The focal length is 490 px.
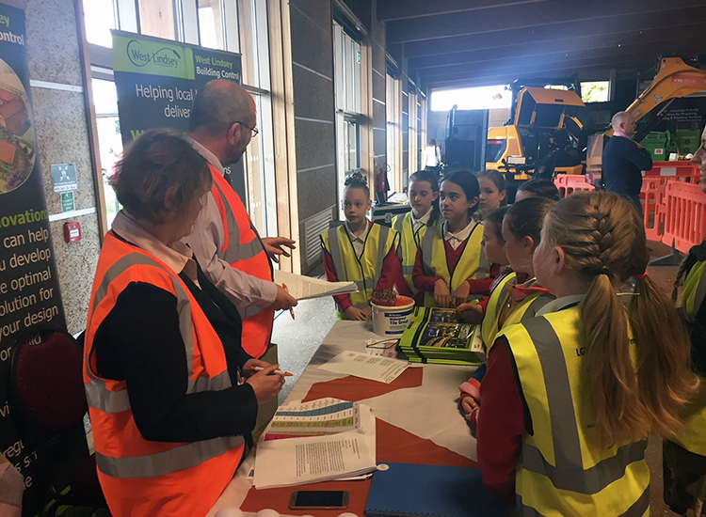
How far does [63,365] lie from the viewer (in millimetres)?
1776

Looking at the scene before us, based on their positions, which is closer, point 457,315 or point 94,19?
point 457,315

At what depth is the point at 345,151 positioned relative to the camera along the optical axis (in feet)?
25.8

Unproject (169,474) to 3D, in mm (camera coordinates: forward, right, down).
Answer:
(1052, -390, 460)

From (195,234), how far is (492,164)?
10482 mm

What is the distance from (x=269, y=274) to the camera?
2059 mm

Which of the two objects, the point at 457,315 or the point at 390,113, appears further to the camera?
the point at 390,113

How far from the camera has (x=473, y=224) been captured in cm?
258

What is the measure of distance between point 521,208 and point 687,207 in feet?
18.1

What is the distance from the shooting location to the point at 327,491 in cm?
108

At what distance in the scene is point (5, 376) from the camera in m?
1.69

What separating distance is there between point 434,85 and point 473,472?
2113 cm

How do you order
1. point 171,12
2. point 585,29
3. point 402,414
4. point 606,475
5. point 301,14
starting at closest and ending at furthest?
point 606,475 → point 402,414 → point 171,12 → point 301,14 → point 585,29

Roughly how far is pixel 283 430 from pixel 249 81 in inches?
147

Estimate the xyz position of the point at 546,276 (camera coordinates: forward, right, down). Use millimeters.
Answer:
(1079, 423, 40)

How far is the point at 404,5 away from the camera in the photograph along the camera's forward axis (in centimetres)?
837

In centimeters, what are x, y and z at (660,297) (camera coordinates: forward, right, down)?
(96, 60, 8)

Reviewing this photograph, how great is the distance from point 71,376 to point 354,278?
142 centimetres

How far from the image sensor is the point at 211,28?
3932 millimetres

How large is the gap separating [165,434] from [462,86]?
2372cm

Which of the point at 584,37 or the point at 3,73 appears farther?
the point at 584,37

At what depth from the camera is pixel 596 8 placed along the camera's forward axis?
28.5ft

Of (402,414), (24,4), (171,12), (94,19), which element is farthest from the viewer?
(171,12)
